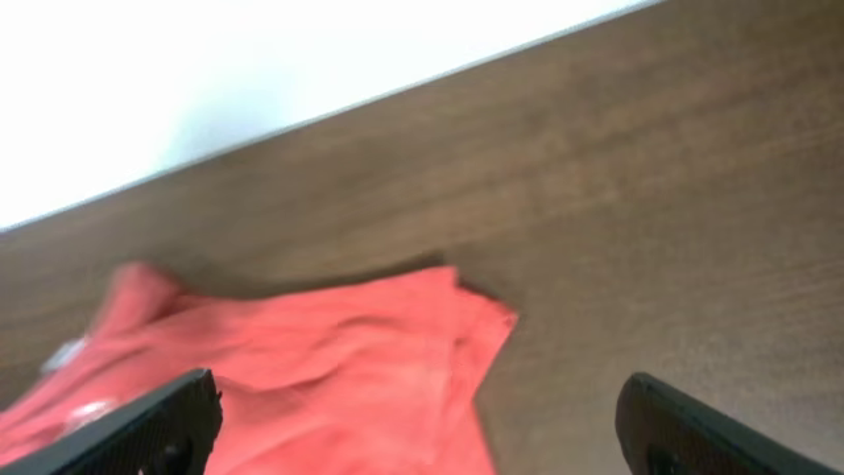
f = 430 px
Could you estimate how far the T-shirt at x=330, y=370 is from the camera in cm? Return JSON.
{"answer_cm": 31.9}
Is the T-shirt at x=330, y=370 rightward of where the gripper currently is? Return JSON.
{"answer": false}
